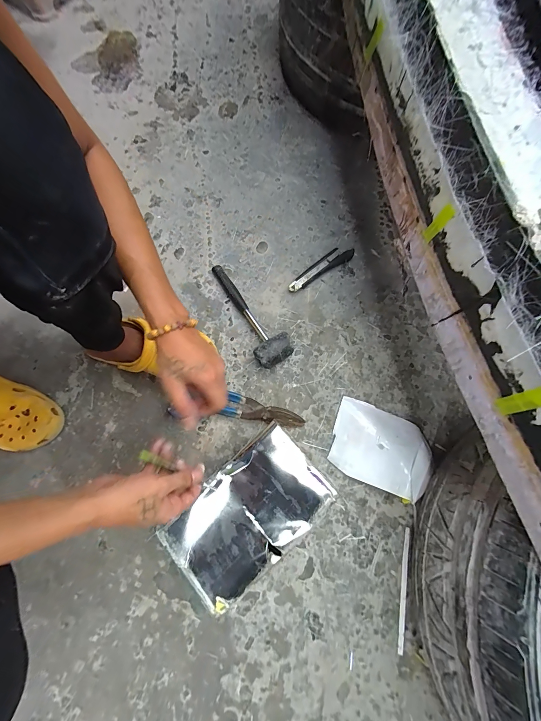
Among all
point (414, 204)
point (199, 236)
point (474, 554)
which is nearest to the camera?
point (474, 554)

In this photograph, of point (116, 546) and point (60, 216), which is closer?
point (60, 216)

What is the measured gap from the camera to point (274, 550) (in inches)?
16.96

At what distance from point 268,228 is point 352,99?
0.344 m

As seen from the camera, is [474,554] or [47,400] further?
[47,400]

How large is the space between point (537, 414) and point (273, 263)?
0.525 meters

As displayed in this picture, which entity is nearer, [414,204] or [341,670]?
[414,204]

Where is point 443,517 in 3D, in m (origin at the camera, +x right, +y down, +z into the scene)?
(0.259, 0.235, 0.444)

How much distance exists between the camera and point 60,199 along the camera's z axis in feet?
0.663

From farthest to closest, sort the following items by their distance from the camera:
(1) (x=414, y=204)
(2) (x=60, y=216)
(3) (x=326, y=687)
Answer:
(3) (x=326, y=687) → (1) (x=414, y=204) → (2) (x=60, y=216)

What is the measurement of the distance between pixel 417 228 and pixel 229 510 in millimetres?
494

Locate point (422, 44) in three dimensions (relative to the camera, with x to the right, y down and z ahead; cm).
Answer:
(20.4, -42.4, 38.7)

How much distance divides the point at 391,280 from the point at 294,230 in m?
0.249

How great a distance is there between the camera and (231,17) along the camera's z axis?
85.0 cm

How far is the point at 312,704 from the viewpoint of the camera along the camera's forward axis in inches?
18.55

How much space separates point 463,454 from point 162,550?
1.763 feet

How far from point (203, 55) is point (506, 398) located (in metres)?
1.117

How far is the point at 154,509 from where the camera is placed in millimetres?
340

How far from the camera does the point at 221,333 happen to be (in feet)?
2.015

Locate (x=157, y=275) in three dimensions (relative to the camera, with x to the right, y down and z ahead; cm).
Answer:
(-14.9, -11.3, 38.8)

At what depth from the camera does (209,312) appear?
0.626 m

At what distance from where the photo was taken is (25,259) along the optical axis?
21.6cm

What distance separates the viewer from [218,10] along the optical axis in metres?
0.848
